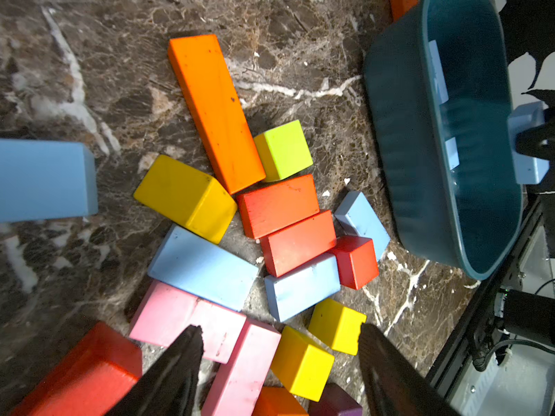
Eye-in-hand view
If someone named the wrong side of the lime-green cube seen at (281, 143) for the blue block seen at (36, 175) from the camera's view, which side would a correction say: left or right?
left

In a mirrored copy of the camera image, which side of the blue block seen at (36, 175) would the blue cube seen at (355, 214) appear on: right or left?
left

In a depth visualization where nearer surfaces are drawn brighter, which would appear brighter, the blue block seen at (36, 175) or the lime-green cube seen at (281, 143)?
the blue block

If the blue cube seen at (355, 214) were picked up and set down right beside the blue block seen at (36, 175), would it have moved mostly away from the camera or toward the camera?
toward the camera

